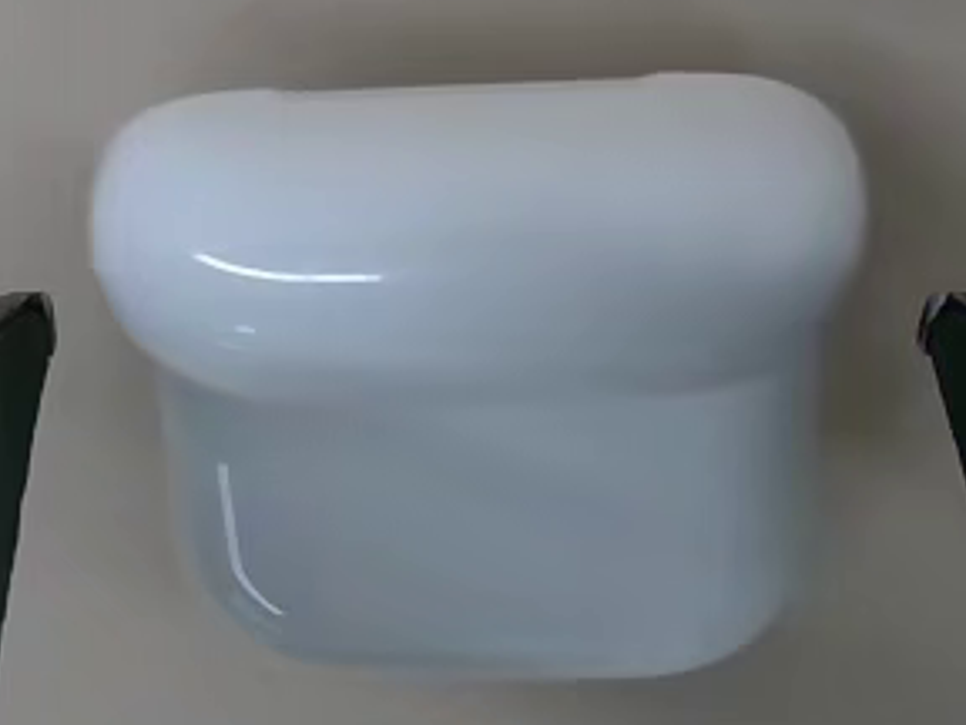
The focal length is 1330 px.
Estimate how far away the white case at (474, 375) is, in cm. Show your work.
Real span ≈ 4.6 cm
Opposite edges: (159, 375), (816, 375)
Apparent span = 816 − 159 = 657 px
Distance = focal length × real span / apparent span = 1330 × 4.6 / 657 = 9.3 cm
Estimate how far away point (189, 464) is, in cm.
9.9
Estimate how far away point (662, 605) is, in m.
0.095
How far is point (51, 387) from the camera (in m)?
0.113
